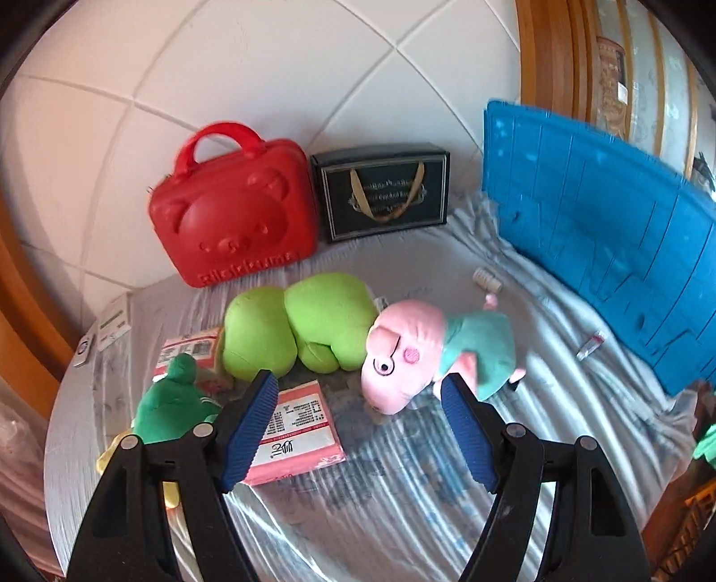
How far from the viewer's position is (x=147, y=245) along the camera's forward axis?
0.50 m

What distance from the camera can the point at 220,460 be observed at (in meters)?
0.06

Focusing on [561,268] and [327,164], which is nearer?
[561,268]

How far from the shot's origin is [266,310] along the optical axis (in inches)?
12.02

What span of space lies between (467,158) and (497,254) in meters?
0.44

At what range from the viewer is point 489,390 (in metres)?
0.27

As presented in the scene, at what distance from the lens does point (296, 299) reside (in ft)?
1.04

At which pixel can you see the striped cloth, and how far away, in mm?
[402,501], 227 mm

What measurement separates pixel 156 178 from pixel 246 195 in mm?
277

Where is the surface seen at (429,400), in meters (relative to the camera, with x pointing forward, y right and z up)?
(0.311, 0.088, -0.118)

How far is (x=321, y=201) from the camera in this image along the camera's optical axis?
1.688 feet

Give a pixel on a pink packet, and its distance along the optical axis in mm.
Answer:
[295, 430], 249 mm

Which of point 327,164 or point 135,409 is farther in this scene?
point 327,164

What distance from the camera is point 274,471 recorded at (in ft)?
0.74

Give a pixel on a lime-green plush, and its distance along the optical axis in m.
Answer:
(300, 331), 0.312 m

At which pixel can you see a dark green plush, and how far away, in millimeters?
(175, 398), 225 millimeters

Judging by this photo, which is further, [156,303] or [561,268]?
[156,303]

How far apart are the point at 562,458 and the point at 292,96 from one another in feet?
2.17

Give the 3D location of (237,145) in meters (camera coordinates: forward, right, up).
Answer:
(0.475, -0.251, 0.333)

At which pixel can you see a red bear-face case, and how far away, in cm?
[233, 210], 39.1 cm

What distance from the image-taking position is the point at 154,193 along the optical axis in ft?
1.15

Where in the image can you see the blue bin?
(595,250)

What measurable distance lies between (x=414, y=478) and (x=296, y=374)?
196 mm
